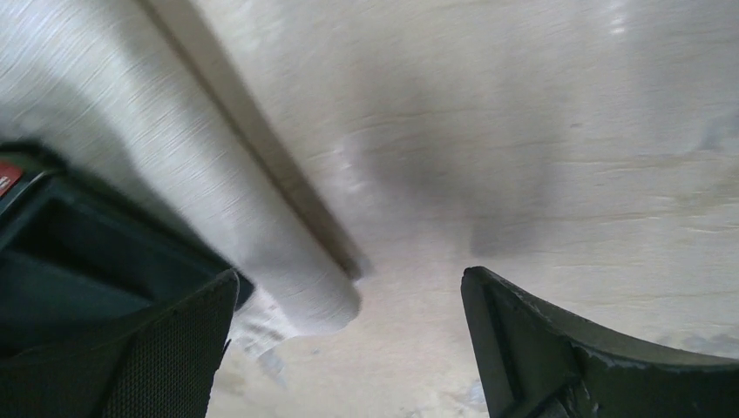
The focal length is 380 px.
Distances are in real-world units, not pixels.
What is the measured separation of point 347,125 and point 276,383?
0.174 meters

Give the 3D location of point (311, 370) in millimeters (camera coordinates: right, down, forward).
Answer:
(-37, 93, 219)

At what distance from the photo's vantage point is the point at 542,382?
3.61 inches

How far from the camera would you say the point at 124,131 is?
0.124 m

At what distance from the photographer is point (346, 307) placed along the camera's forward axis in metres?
0.163

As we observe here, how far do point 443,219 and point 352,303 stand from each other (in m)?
0.055

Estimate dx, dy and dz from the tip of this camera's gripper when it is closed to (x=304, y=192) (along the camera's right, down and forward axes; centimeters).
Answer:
(-2.1, -3.3, 0.7)

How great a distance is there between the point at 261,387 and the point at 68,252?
15.3cm

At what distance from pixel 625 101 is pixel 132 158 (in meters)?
0.166

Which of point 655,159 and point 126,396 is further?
point 655,159

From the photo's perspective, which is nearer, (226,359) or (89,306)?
(89,306)

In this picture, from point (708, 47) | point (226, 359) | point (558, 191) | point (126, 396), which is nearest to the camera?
point (126, 396)

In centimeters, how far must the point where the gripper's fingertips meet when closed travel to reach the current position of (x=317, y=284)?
1.8

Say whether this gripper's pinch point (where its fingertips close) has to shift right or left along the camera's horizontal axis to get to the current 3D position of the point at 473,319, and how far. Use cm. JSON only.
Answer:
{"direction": "right", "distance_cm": 4.7}

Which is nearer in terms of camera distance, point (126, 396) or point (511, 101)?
point (126, 396)

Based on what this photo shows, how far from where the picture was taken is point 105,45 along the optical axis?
114mm

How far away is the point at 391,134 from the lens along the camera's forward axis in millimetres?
137

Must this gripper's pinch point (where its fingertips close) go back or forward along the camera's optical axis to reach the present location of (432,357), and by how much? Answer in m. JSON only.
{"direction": "forward", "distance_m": 0.051}

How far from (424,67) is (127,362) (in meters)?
0.115

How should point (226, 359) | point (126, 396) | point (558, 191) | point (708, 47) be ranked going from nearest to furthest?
point (126, 396), point (708, 47), point (558, 191), point (226, 359)

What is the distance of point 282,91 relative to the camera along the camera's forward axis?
134 millimetres

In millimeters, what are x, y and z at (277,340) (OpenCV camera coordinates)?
(-47, 61, 178)

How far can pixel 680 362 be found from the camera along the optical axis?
61mm

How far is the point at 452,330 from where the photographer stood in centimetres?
18.7

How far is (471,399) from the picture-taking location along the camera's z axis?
214mm

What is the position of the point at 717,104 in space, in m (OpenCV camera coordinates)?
(0.109, -0.034, 0.118)

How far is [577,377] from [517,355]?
3.3 cm
